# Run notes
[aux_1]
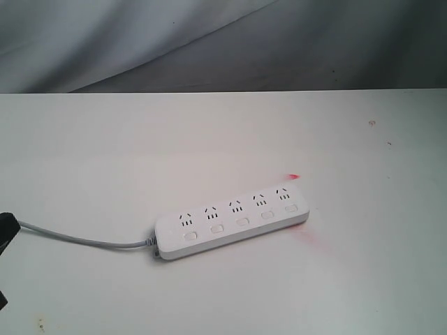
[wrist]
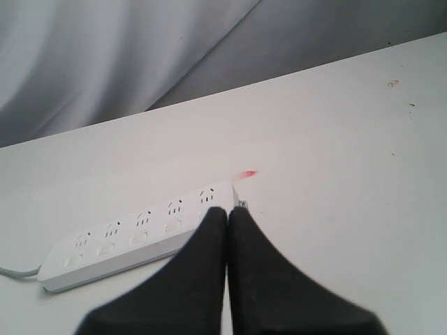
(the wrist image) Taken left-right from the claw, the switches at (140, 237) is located 9.2 centimeters to the left.
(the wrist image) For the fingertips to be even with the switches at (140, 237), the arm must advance 23.3 centimeters.
